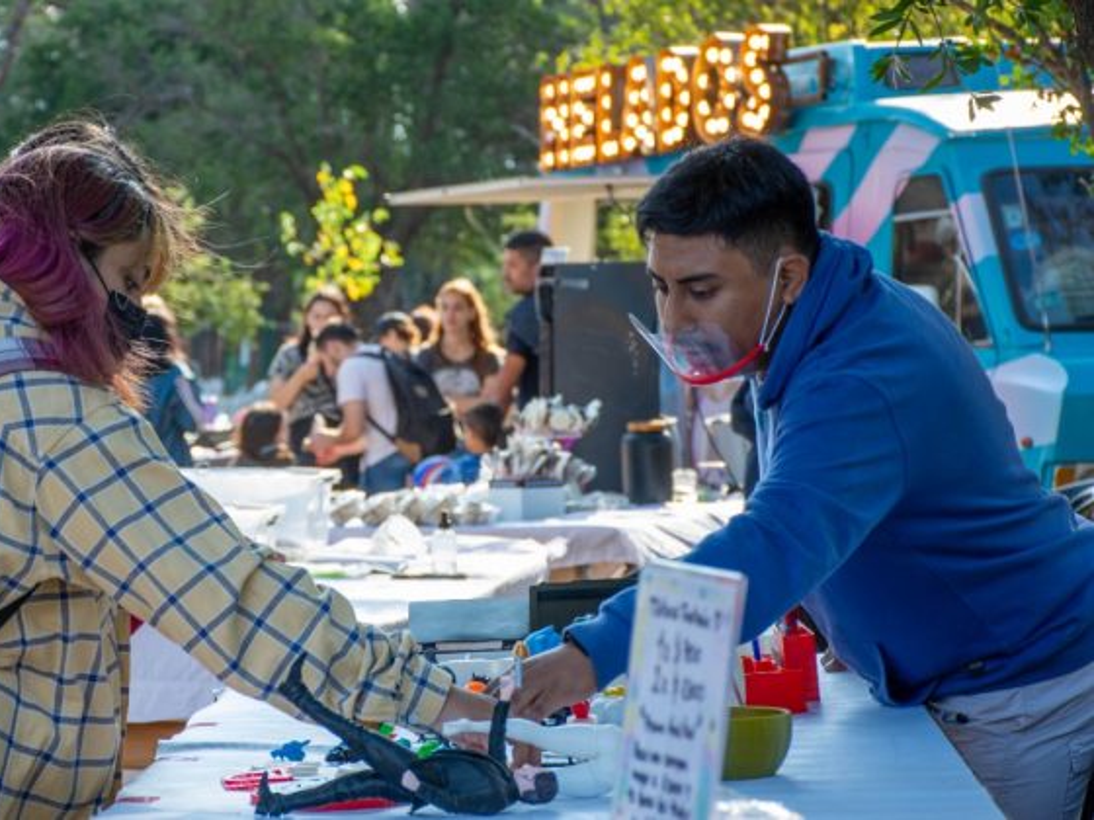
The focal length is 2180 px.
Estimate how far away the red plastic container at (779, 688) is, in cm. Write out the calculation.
Edges: (741, 658), (807, 709)
True size ≈ 13.3 cm
Size in the image = √((807 - 741)² + (709 - 658)²) = 83 px
Distance = focal length × true size / size in the image = 2180 × 13.3 / 83 = 349.3 cm
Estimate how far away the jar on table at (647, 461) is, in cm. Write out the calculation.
Edges: (647, 419), (647, 505)
True size ≈ 34.6 cm
Size in the image = 505 - 419 = 86 px
Distance = focal length × true size / size in the image = 2180 × 34.6 / 86 = 877.1 cm
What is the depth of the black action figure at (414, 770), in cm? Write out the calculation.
Edges: (257, 786), (554, 782)
True size ≈ 38.4 cm
Size in the image = √((554 - 257)² + (786 - 782)²) = 297 px
Distance = focal length × true size / size in the image = 2180 × 38.4 / 297 = 281.9 cm
